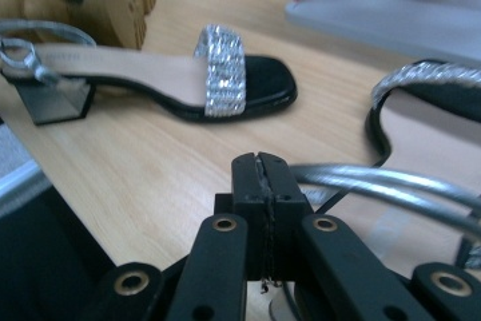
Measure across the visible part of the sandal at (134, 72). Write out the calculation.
Real size ≈ 22.6 cm
Opposite edges: (2, 72), (290, 72)
Size in the image = 290 − 2 = 288 px
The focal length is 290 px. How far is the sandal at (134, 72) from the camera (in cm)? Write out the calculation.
Distance from the camera = focal length × real size / size in the image = 290 × 22.6 / 288 = 22.8 cm
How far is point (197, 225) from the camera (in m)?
0.178
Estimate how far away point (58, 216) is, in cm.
27.3
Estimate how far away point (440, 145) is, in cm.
17.7
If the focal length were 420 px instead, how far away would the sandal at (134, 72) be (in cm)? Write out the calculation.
Distance from the camera = focal length × real size / size in the image = 420 × 22.6 / 288 = 33.0 cm
